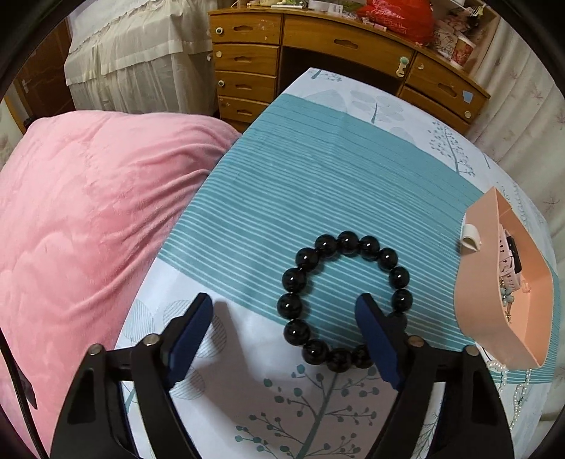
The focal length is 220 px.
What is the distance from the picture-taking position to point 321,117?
0.677 ft

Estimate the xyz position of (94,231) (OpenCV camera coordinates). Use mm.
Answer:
(-317, -15, 267)

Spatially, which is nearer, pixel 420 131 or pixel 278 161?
pixel 278 161

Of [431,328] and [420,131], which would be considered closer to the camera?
[431,328]

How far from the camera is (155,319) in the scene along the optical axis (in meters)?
0.116

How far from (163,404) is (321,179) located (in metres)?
0.172

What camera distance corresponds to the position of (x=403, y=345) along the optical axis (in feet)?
0.222

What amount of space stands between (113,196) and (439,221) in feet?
1.513

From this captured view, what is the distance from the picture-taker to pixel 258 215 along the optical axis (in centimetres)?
15.1

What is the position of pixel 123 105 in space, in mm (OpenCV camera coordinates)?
(-991, -846, 893)

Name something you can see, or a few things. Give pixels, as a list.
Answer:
- black glossy round-bead bracelet (344, 300)

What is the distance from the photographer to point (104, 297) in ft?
0.794

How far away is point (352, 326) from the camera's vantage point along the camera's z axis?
12.3 cm

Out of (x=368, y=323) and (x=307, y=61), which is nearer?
(x=368, y=323)

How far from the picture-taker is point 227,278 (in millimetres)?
131

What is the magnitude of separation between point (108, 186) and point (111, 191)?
0.056 feet

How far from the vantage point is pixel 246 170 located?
167mm

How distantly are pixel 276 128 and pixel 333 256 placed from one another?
13.6cm
